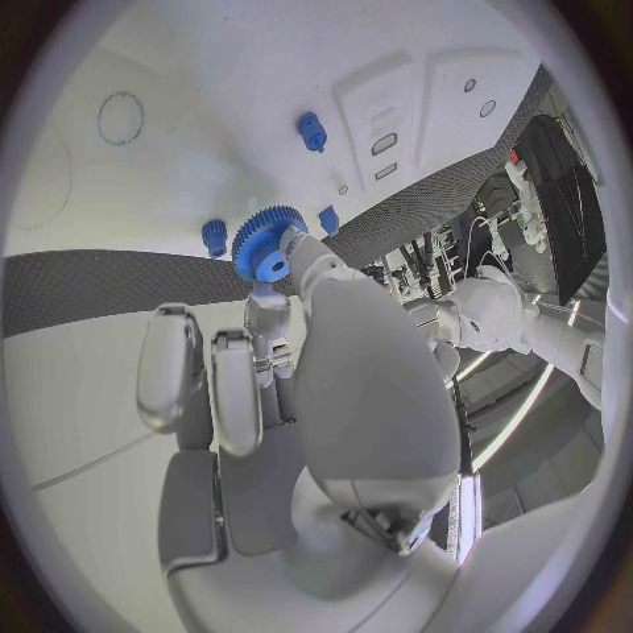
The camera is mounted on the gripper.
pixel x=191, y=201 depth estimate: 10.3 centimetres
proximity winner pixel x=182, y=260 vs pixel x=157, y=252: Pixel x=157, y=252
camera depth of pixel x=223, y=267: 23.0 centimetres
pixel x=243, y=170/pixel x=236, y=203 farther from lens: Pixel x=236, y=203
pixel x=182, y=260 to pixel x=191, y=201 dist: 9.0 centimetres
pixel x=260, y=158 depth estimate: 10.2 centimetres
